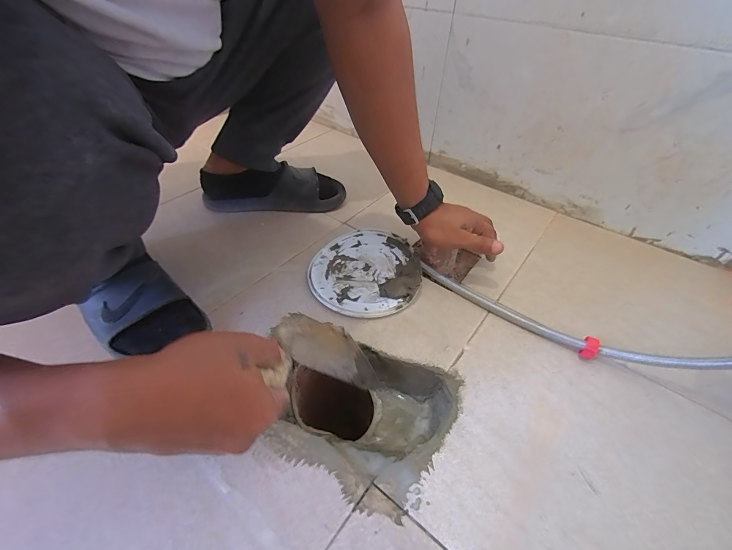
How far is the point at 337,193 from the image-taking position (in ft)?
2.18

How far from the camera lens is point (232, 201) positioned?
24.23 inches

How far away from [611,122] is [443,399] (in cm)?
51.9

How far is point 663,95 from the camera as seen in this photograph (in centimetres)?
47.3

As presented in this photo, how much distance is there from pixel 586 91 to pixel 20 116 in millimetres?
694

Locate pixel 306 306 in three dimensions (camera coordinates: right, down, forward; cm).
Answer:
(-8.4, 4.5, 47.2)

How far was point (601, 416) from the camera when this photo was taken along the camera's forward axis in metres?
0.36

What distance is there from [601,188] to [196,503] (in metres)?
0.74

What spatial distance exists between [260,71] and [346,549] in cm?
55.2

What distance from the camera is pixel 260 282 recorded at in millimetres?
511

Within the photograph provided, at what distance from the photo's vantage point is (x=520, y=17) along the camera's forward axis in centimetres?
56.2

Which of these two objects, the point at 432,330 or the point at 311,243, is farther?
the point at 311,243

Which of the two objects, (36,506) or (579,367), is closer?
(36,506)

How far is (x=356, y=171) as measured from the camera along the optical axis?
81.4 cm

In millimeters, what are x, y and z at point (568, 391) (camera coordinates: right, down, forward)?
(235, 135, 385)

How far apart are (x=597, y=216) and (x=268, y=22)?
2.070 feet

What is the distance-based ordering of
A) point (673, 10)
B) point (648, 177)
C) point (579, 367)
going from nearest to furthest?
point (579, 367) → point (673, 10) → point (648, 177)

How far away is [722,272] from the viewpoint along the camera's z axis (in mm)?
539

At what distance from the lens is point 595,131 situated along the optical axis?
56.0 centimetres

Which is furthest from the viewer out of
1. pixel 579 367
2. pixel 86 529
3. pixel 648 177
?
pixel 648 177

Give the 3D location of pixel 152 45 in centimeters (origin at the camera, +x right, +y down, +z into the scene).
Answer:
(-16.9, -18.2, 26.3)

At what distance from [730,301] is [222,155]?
0.85 meters

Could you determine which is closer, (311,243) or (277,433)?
(277,433)
